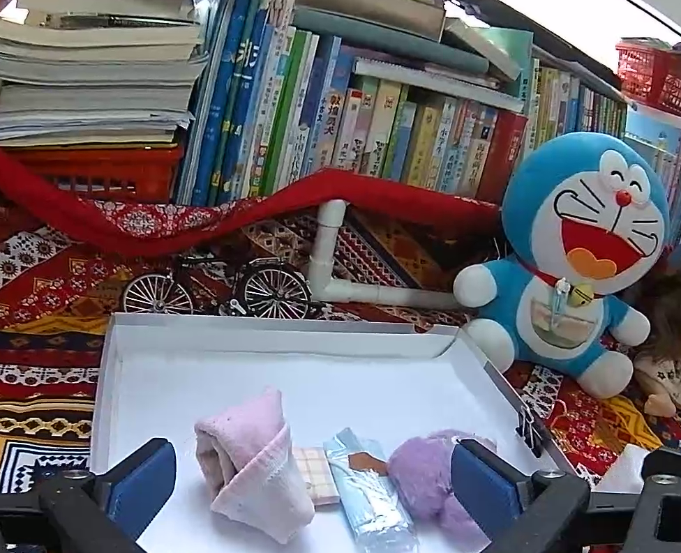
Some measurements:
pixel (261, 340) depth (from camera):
408 millimetres
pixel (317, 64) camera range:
475 millimetres
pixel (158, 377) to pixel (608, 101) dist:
660 millimetres
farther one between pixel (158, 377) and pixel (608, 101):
pixel (608, 101)
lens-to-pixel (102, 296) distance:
427 millimetres
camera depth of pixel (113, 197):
420 millimetres
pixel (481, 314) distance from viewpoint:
490 millimetres
